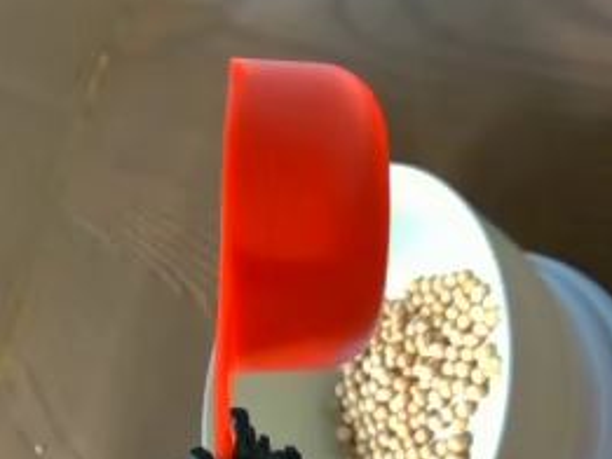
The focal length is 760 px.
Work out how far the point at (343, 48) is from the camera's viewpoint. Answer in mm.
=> 538 millimetres
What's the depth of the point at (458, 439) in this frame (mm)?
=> 302 millimetres
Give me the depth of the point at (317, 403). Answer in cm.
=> 36.2 centimetres
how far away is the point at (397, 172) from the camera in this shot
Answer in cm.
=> 28.8 centimetres
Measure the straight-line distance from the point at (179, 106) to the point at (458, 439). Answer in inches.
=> 20.5 inches
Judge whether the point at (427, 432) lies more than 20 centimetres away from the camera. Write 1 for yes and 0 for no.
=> 1
